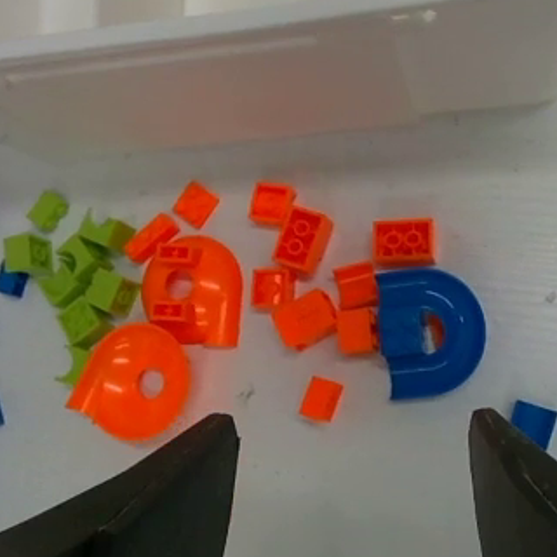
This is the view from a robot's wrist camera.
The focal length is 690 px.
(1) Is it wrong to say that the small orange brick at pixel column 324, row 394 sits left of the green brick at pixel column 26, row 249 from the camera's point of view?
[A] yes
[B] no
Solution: A
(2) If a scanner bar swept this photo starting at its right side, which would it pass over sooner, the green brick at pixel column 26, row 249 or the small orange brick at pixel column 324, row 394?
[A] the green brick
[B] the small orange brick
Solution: B
